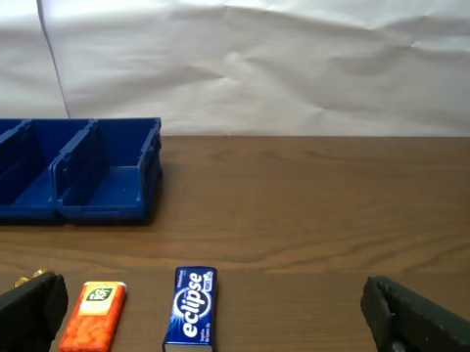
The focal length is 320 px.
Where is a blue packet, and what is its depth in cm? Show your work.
Location: (190, 336)
Opposite edges: (171, 308), (214, 310)
Size in the image = √((214 − 171)² + (310 − 308)²) = 43 px
Physical size ≈ 3.5 cm
Depth = focal length × physical size ÷ size in the image = 320 × 3.5 ÷ 43 = 26.0 cm
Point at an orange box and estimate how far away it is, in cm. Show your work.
Location: (92, 326)
Opposite edges: (73, 311), (115, 324)
Size in the image = √((115 − 73)² + (324 − 311)²) = 44 px
Physical size ≈ 3.8 cm
Depth = focal length × physical size ÷ size in the image = 320 × 3.8 ÷ 44 = 27.6 cm
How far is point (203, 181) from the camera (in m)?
0.478
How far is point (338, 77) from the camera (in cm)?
56.4
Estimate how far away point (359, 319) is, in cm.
27.7
